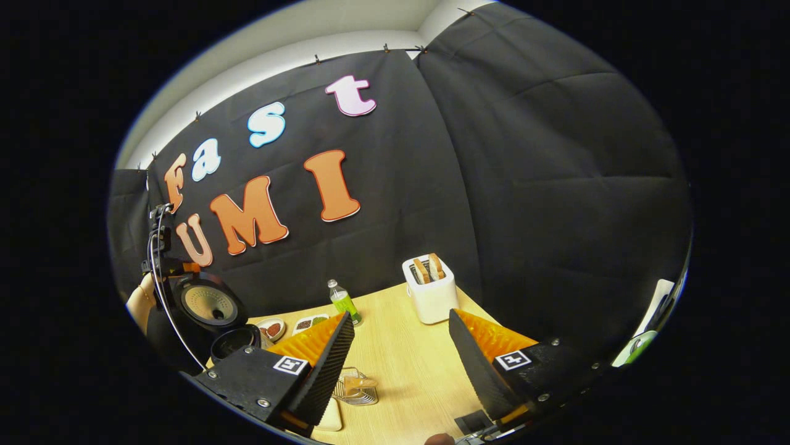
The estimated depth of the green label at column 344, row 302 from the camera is 23 in.
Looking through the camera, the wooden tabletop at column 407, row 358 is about 16 in away.
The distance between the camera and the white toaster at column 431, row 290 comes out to 18 in.
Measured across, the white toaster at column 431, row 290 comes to 5 in.
